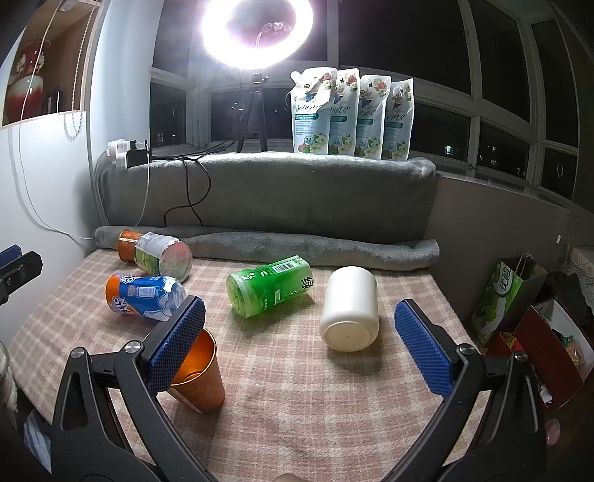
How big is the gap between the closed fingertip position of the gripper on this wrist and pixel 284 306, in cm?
22.0

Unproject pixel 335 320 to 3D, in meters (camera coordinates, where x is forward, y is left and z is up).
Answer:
(0.235, -0.040, -0.094)

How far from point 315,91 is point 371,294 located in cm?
45.0

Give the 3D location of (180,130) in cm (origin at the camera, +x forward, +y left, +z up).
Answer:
(101.7, 63.2, 55.5)

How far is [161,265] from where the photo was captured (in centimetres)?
32.0

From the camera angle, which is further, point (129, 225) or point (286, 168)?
point (129, 225)

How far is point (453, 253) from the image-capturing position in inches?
18.06

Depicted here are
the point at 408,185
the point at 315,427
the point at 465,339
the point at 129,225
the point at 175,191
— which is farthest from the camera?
the point at 129,225

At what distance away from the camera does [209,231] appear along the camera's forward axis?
45.8 cm

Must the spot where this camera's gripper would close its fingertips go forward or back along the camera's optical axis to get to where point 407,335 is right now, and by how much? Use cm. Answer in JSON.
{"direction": "back", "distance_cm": 3.9}

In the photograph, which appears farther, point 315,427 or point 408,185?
point 408,185

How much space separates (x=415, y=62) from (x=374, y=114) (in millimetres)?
899

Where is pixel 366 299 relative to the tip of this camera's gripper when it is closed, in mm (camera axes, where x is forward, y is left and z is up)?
(122, -78, -40)

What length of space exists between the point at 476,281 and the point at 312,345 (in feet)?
1.74

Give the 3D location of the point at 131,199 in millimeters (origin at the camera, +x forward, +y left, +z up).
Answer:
(459, 420, 87)

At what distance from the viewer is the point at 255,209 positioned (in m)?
0.45

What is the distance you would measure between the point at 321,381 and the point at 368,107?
1.813ft

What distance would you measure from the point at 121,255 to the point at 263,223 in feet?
1.05

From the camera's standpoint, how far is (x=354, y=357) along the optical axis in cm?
24.4

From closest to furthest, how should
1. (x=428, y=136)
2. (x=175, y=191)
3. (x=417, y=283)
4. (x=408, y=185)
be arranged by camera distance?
1. (x=417, y=283)
2. (x=408, y=185)
3. (x=175, y=191)
4. (x=428, y=136)

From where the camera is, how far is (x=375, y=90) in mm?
451

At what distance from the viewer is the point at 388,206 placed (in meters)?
0.43

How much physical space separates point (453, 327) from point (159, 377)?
36.1 cm

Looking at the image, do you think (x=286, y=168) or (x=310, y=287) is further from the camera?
(x=286, y=168)

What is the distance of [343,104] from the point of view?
0.47m

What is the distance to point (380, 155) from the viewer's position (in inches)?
19.56

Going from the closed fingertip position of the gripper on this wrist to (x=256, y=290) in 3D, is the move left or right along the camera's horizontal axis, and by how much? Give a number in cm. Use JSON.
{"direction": "left", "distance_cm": 5.5}
